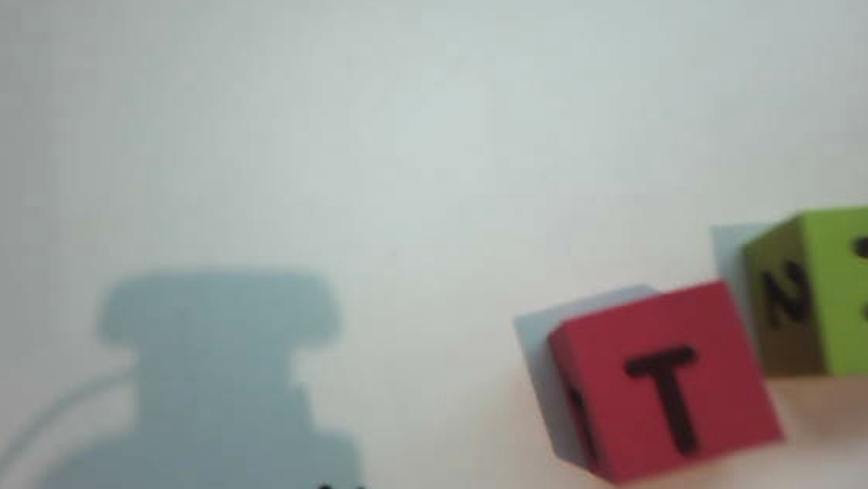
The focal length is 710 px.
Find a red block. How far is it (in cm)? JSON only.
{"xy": [658, 371], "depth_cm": 21.4}
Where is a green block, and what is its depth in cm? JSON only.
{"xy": [821, 271], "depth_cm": 21.4}
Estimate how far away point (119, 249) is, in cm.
29.0
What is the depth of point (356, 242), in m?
0.281
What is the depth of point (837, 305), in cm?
21.2
